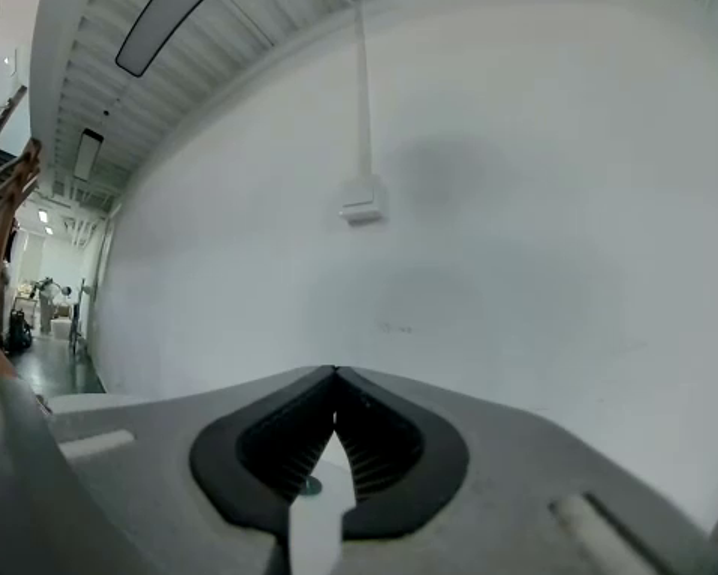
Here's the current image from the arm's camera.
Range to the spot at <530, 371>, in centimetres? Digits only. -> 31.9
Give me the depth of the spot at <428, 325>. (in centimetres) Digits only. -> 39.5
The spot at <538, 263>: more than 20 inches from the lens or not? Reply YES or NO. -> NO.
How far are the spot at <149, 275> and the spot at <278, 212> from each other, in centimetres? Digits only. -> 100.1
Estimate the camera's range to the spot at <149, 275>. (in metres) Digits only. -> 0.948
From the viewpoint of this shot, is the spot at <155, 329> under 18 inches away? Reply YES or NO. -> NO.
